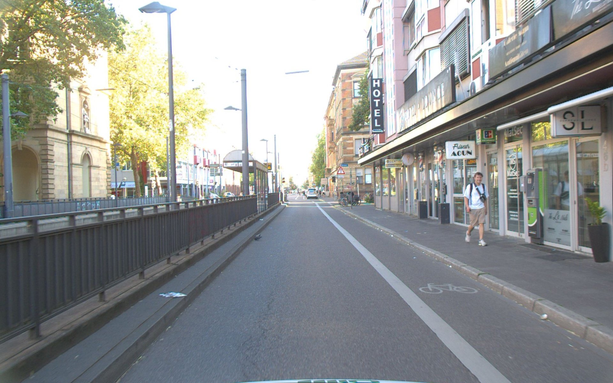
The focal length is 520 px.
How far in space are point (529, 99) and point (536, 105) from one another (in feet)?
0.76

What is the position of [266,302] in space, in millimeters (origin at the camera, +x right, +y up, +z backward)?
(-628, -1514, -7201)

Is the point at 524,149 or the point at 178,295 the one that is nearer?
the point at 178,295

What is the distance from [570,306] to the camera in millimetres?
6264

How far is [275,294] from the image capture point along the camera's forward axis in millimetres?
7698

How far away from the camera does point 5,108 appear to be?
79.8 ft

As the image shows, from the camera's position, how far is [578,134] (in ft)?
30.2

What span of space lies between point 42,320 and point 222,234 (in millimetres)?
9818

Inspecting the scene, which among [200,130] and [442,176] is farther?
[200,130]

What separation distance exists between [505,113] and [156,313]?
37.2 feet

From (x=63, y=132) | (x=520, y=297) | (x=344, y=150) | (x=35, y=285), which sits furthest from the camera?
(x=344, y=150)

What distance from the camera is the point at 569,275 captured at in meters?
8.18

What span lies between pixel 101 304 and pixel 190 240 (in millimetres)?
4496

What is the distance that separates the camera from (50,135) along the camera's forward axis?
127 feet

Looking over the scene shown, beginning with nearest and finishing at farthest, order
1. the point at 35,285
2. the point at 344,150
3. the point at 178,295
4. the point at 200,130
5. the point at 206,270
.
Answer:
the point at 35,285 → the point at 178,295 → the point at 206,270 → the point at 200,130 → the point at 344,150

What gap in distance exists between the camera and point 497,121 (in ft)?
46.5

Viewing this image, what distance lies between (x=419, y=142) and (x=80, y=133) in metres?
32.6

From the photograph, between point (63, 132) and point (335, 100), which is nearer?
point (63, 132)

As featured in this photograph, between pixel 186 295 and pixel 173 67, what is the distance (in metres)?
4.69

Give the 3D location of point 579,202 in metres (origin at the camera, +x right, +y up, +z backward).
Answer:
(5.37, -0.28, -10.33)

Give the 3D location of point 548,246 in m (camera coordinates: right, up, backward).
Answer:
(5.32, -1.25, -11.58)

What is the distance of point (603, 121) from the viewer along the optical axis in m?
9.25

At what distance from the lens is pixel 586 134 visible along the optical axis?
9.20m
